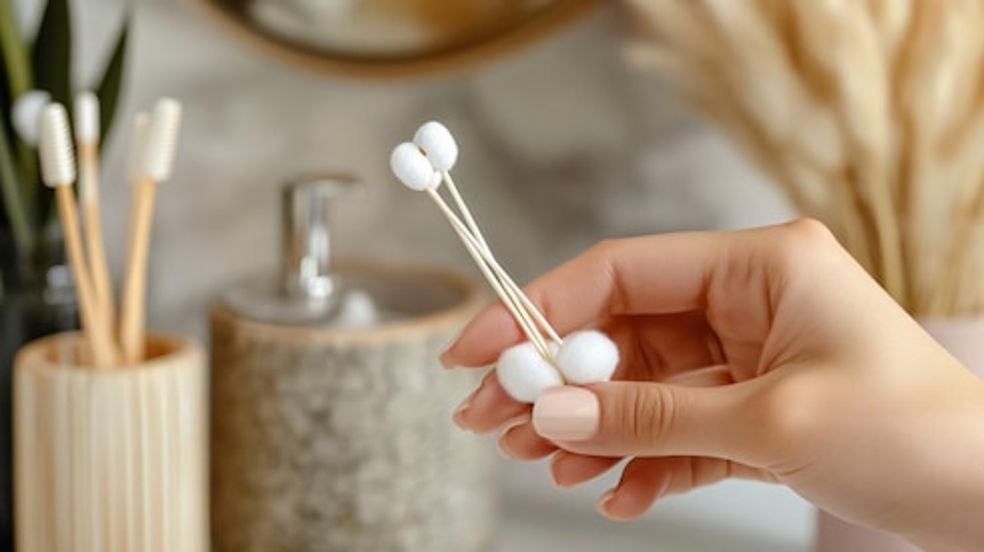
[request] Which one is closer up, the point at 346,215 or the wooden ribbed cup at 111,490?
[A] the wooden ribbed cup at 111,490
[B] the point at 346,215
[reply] A
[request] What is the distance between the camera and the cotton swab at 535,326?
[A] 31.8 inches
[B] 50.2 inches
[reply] A
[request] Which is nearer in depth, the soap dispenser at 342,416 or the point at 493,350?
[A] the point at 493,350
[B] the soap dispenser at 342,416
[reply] A
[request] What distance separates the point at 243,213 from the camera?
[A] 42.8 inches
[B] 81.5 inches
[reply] A
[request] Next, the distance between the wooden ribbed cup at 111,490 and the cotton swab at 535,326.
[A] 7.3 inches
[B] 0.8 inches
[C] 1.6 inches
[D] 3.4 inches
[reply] A
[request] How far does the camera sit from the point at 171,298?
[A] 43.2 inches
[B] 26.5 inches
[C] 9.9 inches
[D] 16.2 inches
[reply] A
